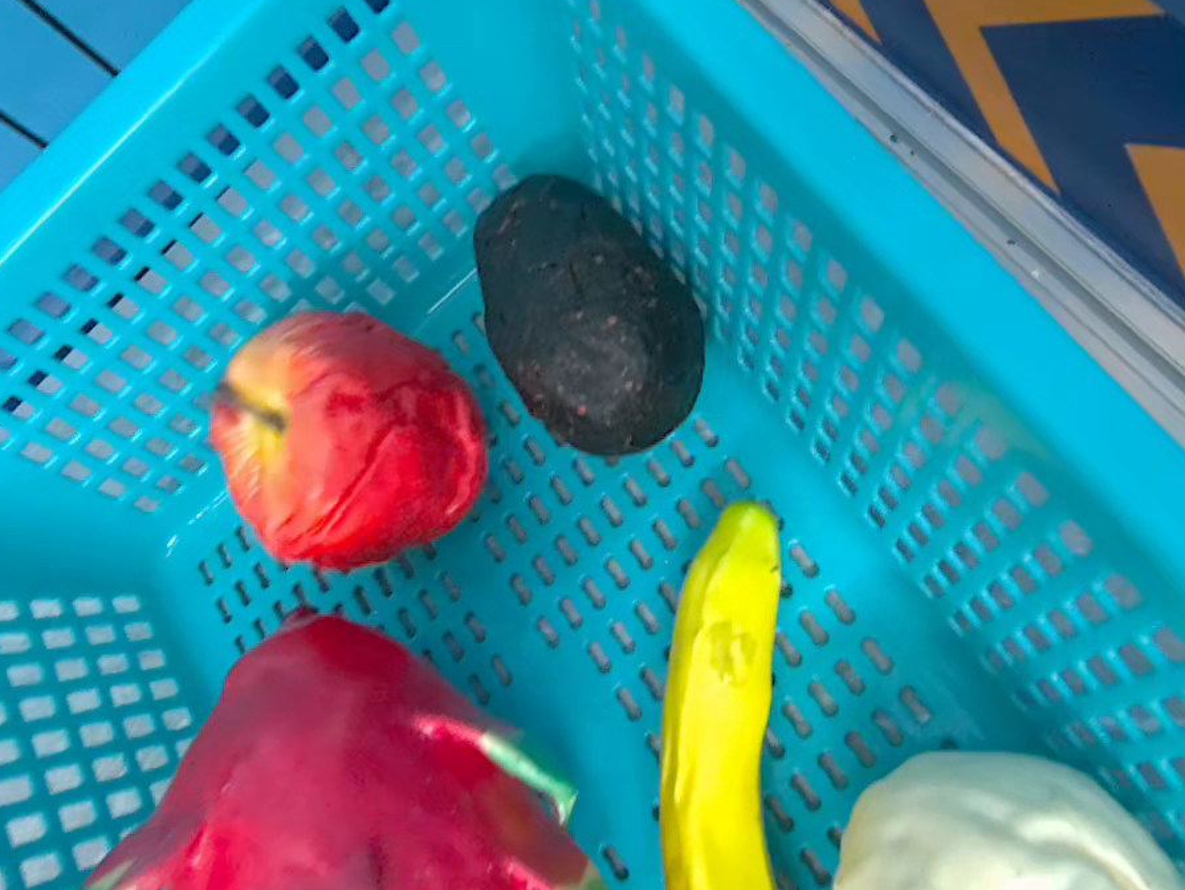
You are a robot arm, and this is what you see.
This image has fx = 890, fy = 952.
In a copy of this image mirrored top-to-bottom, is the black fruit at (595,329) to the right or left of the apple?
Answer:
right
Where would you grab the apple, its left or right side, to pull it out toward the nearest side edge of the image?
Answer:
left
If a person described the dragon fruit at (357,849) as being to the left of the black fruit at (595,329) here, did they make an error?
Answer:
no
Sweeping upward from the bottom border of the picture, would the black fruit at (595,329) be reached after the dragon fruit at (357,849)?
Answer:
yes
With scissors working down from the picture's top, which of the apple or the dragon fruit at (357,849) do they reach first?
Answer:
the apple
